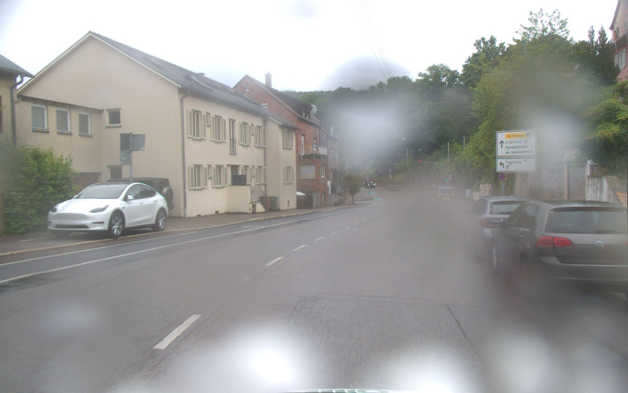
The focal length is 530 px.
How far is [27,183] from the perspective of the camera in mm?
16240

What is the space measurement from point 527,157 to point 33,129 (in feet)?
75.3

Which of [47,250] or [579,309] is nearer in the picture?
[579,309]

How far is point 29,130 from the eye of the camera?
75.8 ft

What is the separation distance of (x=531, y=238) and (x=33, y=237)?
45.2 ft

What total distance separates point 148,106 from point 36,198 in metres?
11.9

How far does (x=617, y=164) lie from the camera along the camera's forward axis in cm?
1715

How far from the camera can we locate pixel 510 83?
3408 cm

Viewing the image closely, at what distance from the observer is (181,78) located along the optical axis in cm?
2730

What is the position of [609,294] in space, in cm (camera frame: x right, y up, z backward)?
(427, -142, -776)

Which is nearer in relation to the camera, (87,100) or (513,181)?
(87,100)

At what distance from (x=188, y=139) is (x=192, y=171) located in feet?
5.30

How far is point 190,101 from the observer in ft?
93.2

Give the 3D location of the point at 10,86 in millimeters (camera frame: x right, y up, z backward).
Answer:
(-12879, 4250, -22045)

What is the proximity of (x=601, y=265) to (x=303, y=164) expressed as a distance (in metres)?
44.6

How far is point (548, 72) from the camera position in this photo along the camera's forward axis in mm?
33623

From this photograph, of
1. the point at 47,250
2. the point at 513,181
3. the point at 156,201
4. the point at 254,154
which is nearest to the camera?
the point at 47,250

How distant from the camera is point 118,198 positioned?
52.0 ft

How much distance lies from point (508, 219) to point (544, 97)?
90.9ft

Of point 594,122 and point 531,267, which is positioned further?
point 594,122

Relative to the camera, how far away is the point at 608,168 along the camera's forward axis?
17.3 metres

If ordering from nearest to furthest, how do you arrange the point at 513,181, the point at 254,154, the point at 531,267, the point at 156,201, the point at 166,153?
the point at 531,267 → the point at 156,201 → the point at 166,153 → the point at 513,181 → the point at 254,154

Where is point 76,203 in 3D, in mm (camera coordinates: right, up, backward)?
(-7019, -292, -15265)
